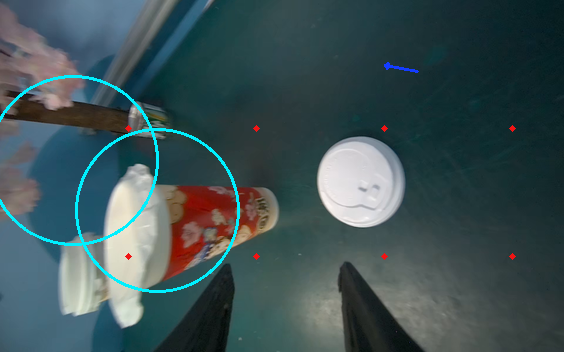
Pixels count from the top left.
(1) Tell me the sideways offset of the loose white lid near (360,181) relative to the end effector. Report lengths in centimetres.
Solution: right by 8.0
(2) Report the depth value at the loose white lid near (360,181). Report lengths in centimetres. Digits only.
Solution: 20.4
